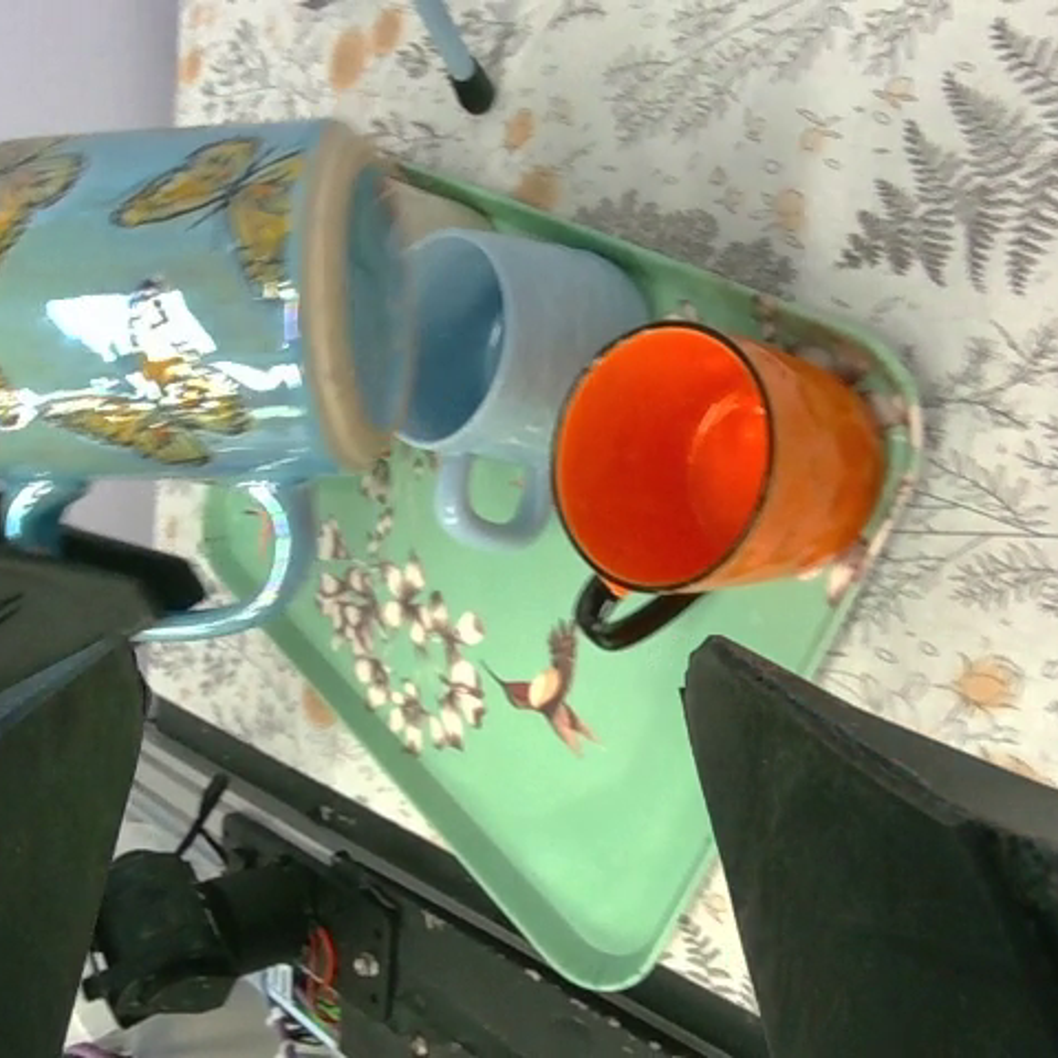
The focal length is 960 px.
If this image were displayed normally, would the glossy orange mug show up on the left or right half? right
Which half of the picture would contain the glossy orange mug, right or left, after a flip that keeps the top and bottom edges where they are? left
